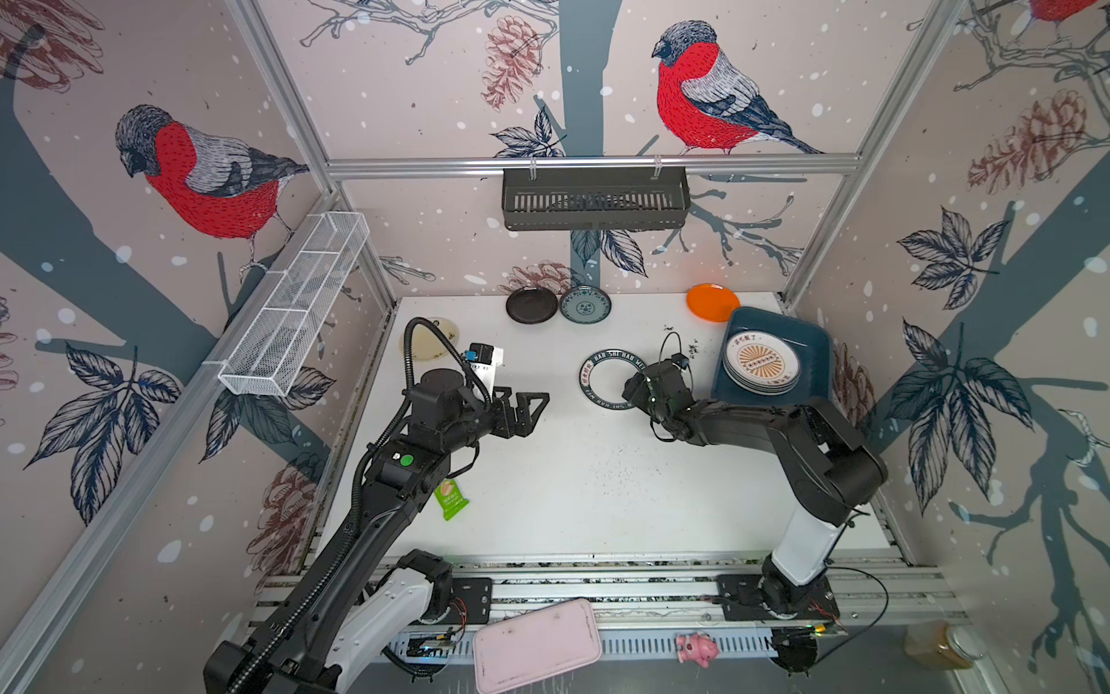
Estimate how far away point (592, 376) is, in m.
1.05
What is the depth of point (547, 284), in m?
1.24
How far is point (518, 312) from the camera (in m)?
1.17
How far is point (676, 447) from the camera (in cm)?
93.7
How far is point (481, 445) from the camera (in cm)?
65.5
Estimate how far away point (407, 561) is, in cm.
65.6
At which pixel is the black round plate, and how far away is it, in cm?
(530, 305), 130.2 cm
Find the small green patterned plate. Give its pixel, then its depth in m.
(581, 303), 1.211 m
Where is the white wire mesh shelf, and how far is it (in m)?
(263, 361), 0.706 m
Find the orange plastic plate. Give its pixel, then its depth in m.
(716, 303), 1.205 m
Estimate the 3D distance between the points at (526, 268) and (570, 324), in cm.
20.6
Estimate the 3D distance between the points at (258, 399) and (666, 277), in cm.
101.0
